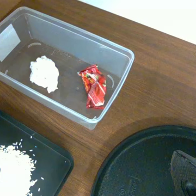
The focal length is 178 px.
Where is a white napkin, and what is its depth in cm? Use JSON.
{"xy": [45, 73], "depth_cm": 43.2}
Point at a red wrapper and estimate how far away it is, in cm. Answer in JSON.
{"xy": [94, 86], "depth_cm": 41.7}
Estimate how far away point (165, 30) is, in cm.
53.4
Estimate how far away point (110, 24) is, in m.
0.553
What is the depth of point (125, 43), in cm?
52.0
